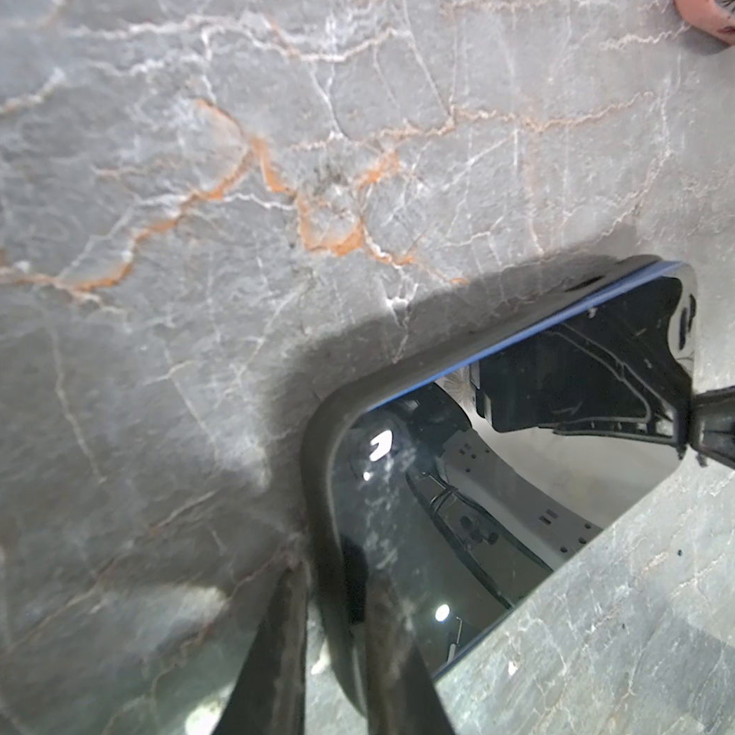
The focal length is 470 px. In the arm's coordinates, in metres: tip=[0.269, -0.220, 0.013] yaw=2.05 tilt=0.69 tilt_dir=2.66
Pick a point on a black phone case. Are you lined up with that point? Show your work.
Black phone case: pixel (318, 460)
Going straight down, the gripper lands at: (328, 592)
Offset right in the picture ≈ -0.001 m
Offset up in the picture ≈ 0.024 m
Picture right, in the arm's axes = (cos(yaw), sin(yaw)) = (cos(2.05), sin(2.05)) = (-0.461, 0.887)
Picture up, in the arm's axes = (-sin(yaw), cos(yaw)) = (-0.887, -0.461)
Move = offset right · picture right + offset up · picture up = -0.001 · (-0.461, 0.887) + 0.024 · (-0.887, -0.461) = (-0.021, -0.012) m
Goal = tip + move = (0.269, -0.220) + (-0.021, -0.012) = (0.248, -0.232) m
Distance to move = √((-0.021)² + (-0.012)²) = 0.024 m
Lined up (within 0.02 m)? 0.024 ≥ 0.02, so no
